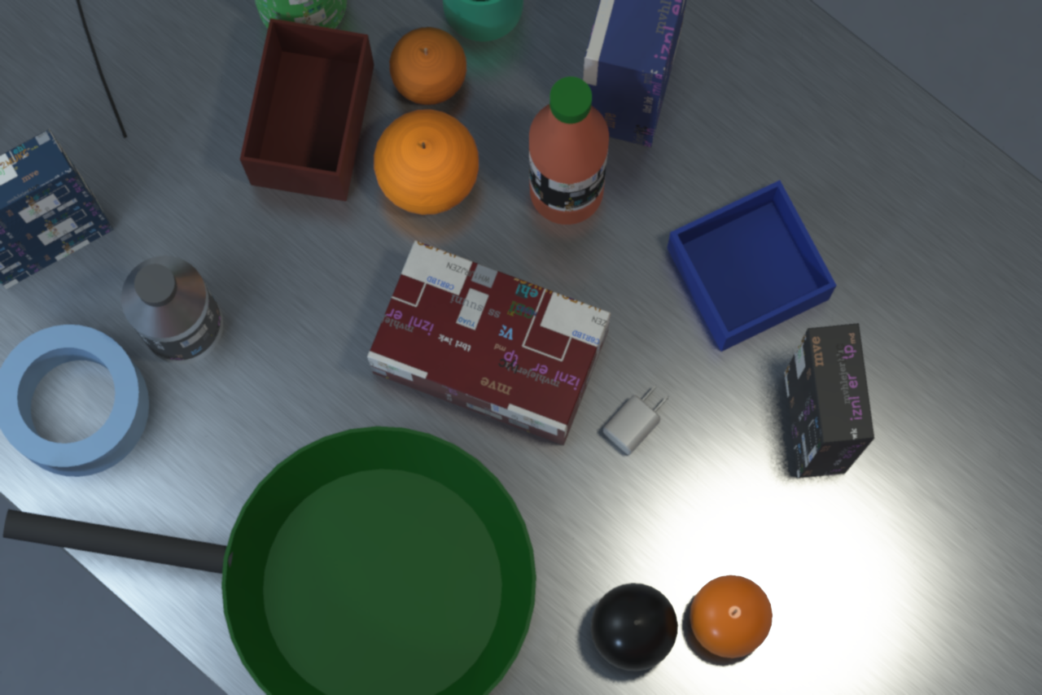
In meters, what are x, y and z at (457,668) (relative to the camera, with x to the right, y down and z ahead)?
(-0.049, 0.248, 1.732)

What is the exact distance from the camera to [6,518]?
168.8 centimetres

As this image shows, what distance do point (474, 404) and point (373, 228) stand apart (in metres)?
0.176

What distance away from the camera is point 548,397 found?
1.716 m

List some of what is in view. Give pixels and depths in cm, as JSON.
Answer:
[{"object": "plug", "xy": [632, 423], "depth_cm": 175.2}, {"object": "bottle", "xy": [568, 155], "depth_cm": 165.7}]

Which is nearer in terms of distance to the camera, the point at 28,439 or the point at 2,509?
the point at 28,439

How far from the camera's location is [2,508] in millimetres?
2721

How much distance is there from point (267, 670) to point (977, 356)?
611mm

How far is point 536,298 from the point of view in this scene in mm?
1733

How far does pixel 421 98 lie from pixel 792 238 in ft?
1.045

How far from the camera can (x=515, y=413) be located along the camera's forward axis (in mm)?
1719

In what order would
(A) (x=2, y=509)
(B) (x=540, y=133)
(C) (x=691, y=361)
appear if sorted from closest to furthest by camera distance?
1. (B) (x=540, y=133)
2. (C) (x=691, y=361)
3. (A) (x=2, y=509)

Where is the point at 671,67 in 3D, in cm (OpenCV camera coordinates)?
(12.2, -22.7, 181.7)

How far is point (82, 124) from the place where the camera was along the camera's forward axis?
6.017 feet

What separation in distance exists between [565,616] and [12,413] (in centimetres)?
45.6

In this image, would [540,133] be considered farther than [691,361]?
No

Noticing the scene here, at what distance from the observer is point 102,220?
5.841 feet

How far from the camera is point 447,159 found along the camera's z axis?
1749 mm
